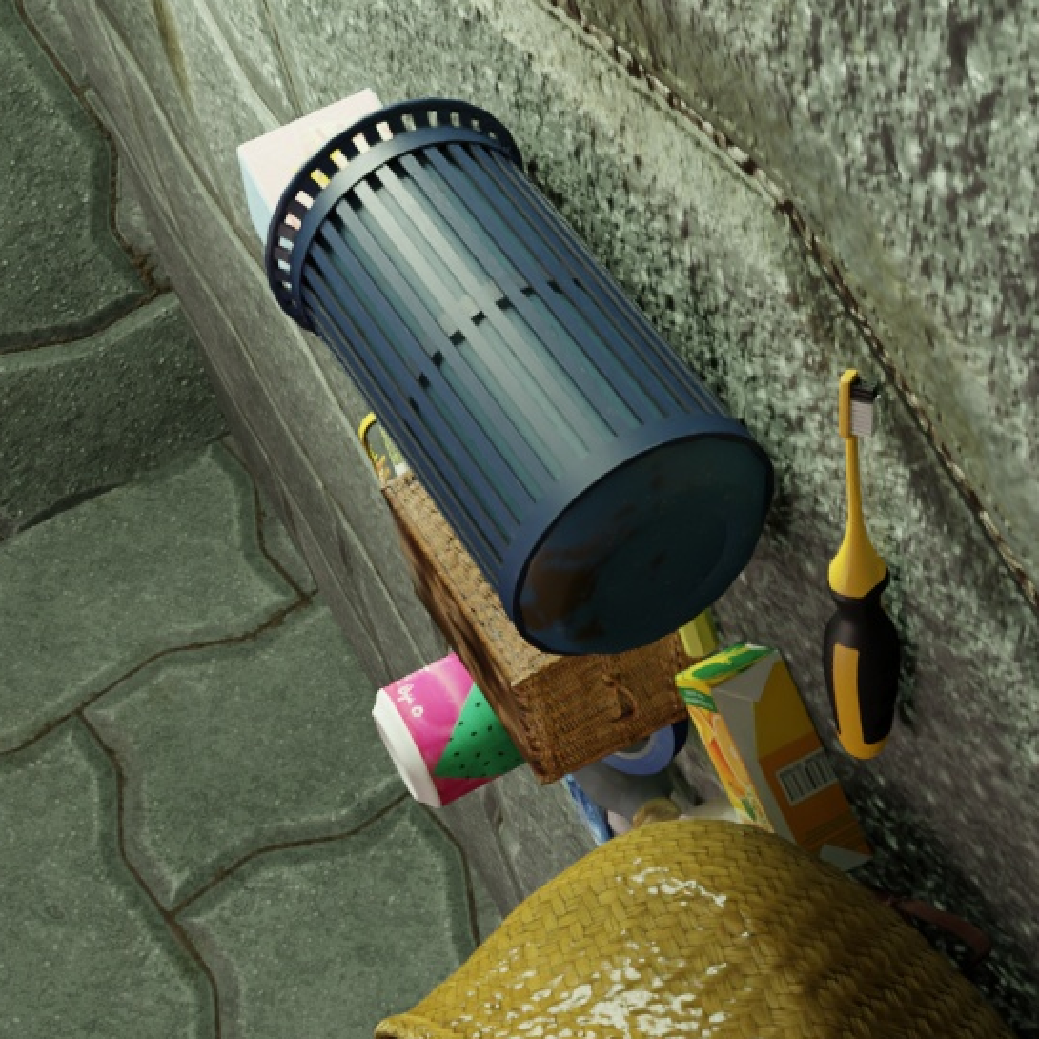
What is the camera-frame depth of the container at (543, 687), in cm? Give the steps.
Edge pixels: (403, 472), (594, 764)
Physical span across the line of sight ≈ 20.4 cm
Span in pixels = √((594 - 403)² + (764 - 472)²) = 349 px
Focal length ≈ 1750 px
Distance from the camera = focal length × physical span / span in pixels = 1750 × 20.4 / 349 = 102.3 cm
